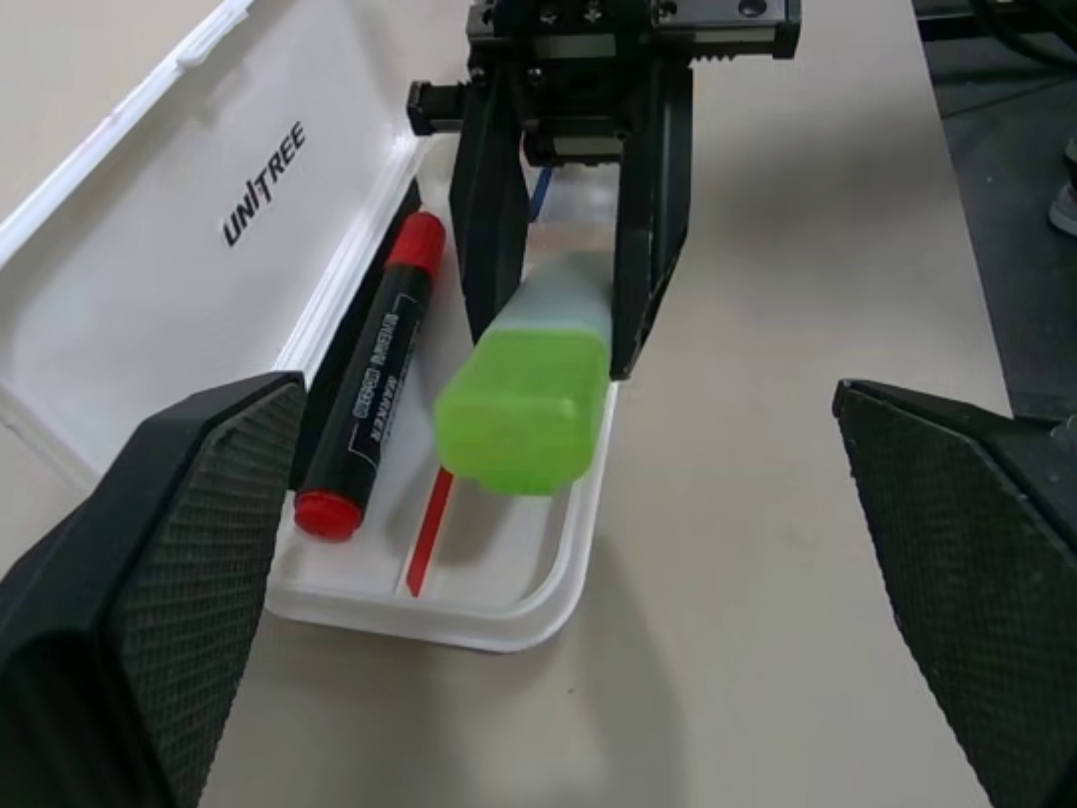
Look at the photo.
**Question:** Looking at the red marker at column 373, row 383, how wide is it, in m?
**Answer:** 0.016 metres

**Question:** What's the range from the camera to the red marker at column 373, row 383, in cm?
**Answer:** 21.0 centimetres

